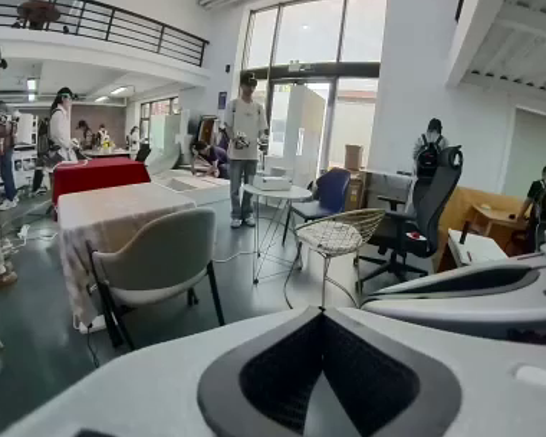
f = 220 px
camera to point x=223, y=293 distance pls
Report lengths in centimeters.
148.6 centimeters
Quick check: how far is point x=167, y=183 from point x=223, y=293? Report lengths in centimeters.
279.5 centimeters
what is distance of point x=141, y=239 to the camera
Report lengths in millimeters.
598 millimeters
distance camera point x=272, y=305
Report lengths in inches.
54.8 inches
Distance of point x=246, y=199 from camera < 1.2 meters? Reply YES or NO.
NO
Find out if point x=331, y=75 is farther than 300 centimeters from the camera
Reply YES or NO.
YES
